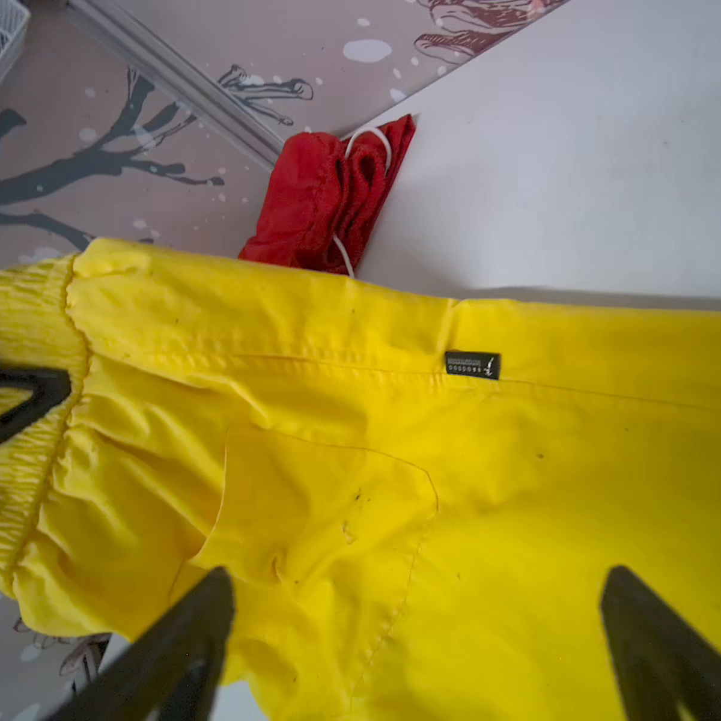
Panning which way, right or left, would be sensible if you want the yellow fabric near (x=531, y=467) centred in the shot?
right

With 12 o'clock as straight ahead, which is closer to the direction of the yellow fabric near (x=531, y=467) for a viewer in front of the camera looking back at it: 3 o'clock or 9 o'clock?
9 o'clock

